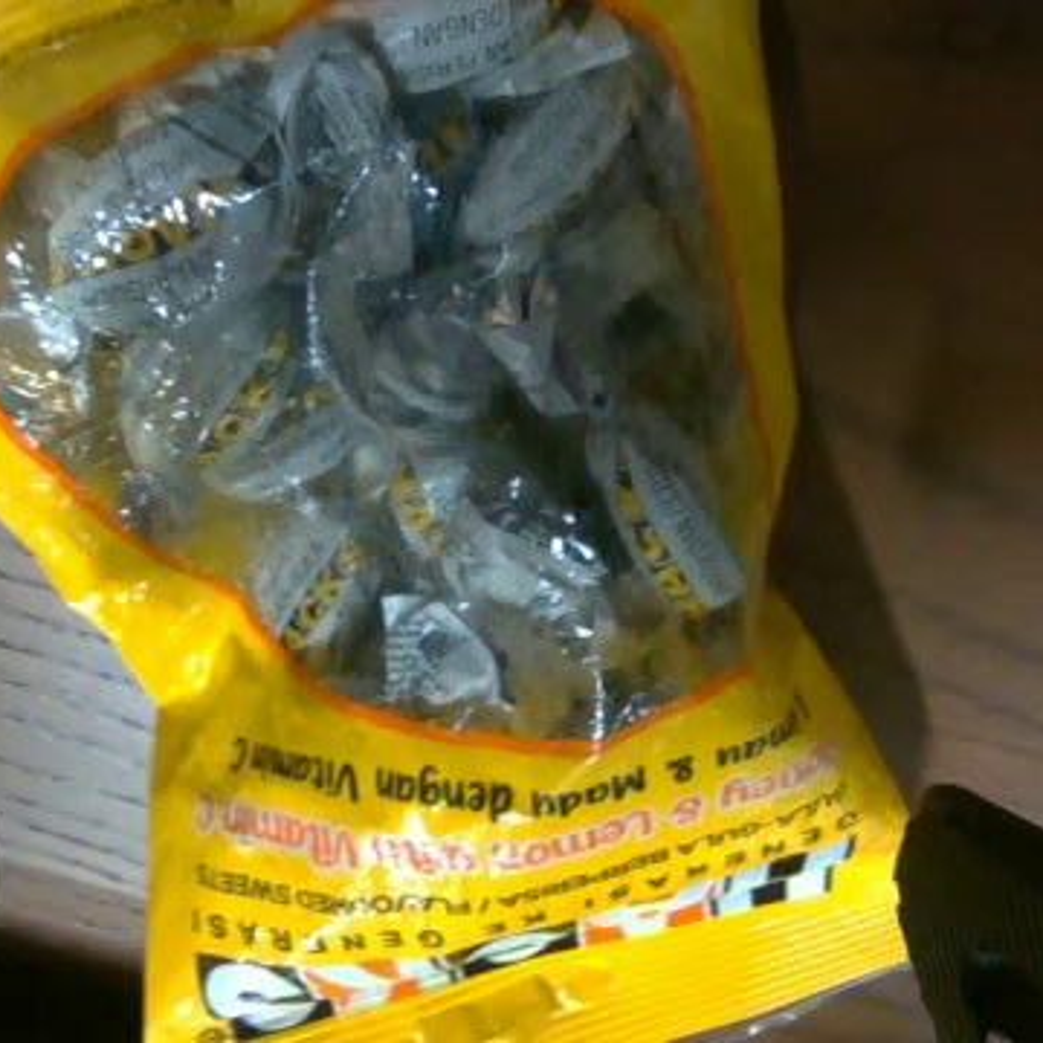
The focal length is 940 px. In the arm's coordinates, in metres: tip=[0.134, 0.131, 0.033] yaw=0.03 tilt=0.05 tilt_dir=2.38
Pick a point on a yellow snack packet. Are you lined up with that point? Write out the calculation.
Yellow snack packet: at (302, 273)
Where the gripper would land: (440, 790)
Gap right in the picture ≈ -0.014 m
Gap up in the picture ≈ 0.054 m
Picture right, in the arm's axes = (cos(yaw), sin(yaw)) = (cos(0.03), sin(0.03)) = (1.000, 0.030)
Picture up, in the arm's axes = (-sin(yaw), cos(yaw)) = (-0.030, 1.000)
Move = gap right × picture right + gap up × picture up = -0.014 × (1.000, 0.030) + 0.054 × (-0.030, 1.000) = (-0.016, 0.054) m
New position = tip + move = (0.134, 0.131) + (-0.016, 0.054) = (0.118, 0.185) m
Distance to move = √((-0.016)² + 0.054²) = 0.056 m
Lined up (within 0.02 m)? 0.056 ≥ 0.02, so no
